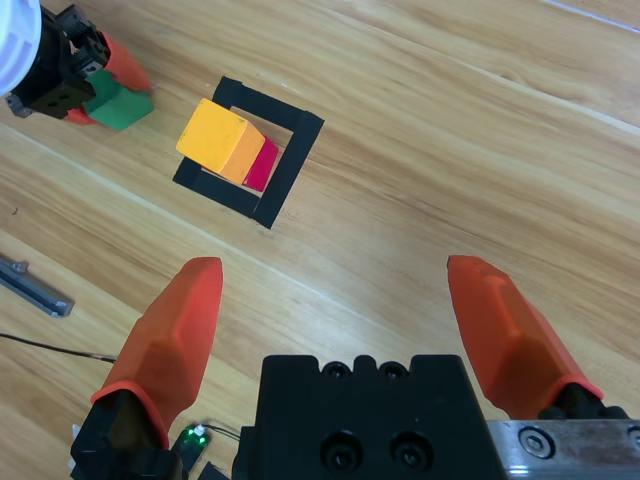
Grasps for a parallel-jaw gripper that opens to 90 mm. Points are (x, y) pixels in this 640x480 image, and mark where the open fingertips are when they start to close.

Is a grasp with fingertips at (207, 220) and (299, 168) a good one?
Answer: No

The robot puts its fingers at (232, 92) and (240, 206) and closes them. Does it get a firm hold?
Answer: Yes

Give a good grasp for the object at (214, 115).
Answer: [[211, 183], [251, 115]]

